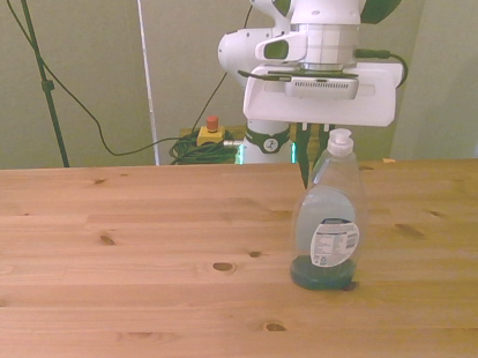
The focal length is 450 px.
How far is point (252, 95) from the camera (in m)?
0.612
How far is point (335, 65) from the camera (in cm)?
57.2
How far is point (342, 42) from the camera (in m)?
0.548
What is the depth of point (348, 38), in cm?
55.0
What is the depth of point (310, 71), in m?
0.578
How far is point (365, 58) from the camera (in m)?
0.581
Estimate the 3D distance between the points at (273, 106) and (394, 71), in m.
0.158
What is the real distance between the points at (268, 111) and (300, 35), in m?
0.106
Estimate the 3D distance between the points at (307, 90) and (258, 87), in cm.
6.6
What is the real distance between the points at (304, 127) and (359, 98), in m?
0.079
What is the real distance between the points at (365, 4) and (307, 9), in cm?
12.1
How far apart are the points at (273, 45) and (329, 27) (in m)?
0.071
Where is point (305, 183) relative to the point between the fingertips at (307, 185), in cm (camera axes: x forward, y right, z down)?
-1.2, -0.6, -0.3
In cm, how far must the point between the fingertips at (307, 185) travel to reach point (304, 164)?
3.7
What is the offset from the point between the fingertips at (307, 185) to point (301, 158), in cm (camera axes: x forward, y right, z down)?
-2.4, -1.4, -3.7
